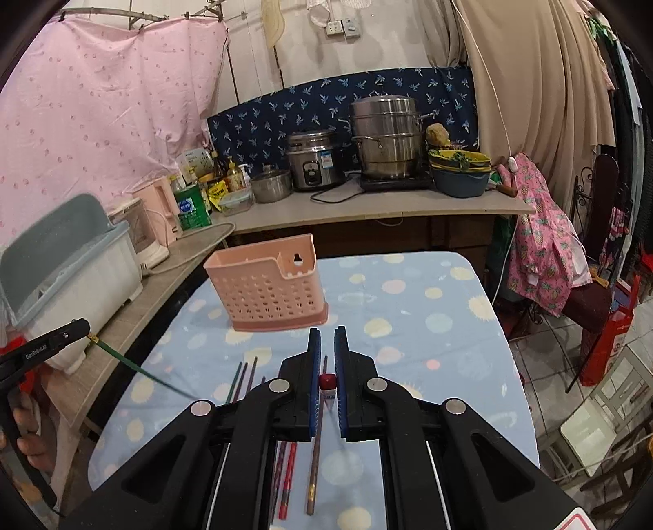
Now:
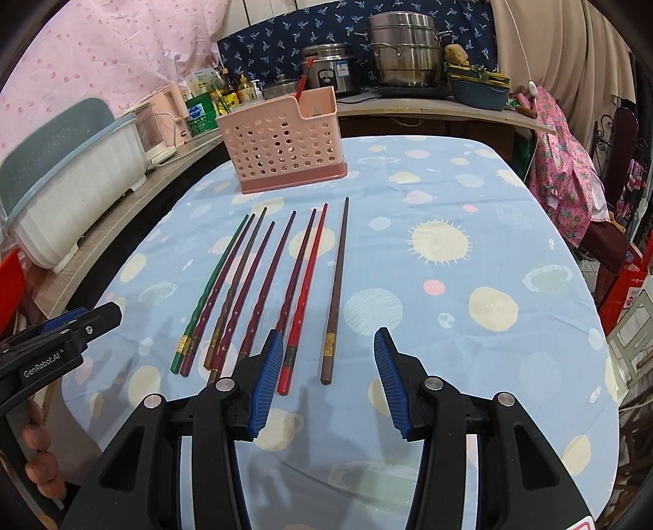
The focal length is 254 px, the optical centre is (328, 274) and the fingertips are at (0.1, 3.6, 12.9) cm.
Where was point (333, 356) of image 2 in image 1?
[314, 500]
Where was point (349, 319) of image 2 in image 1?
[326, 474]
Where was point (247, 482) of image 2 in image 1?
out of view
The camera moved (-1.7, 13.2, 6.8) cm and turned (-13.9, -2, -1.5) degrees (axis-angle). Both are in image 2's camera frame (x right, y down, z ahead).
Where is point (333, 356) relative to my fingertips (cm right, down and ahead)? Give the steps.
Match in image 1: (314, 500)
Lens distortion: too large to triangulate
Depth by eye ≈ 18.2 cm
Right of the camera ≈ 0.4 cm
Down from the camera ≈ 6.2 cm
From the fingertips = (right, down, depth) - fingertips = (0.4, 6.2, 18.2) - (0.1, 3.6, 12.9) = (0.3, 2.6, 5.3) cm
Between the fingers? no
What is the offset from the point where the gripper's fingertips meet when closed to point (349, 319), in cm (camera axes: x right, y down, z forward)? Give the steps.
Match in image 1: (326, 474)
Lens distortion: too large to triangulate
Depth by eye ≈ 20.3 cm
Right of the camera ≈ 1.8 cm
Down from the camera ≈ 3.7 cm
From the fingertips = (right, down, depth) - fingertips = (1.8, 3.7, 20.3) - (0.1, 3.6, 12.9) = (1.7, 0.1, 7.4) cm
Between the fingers? no
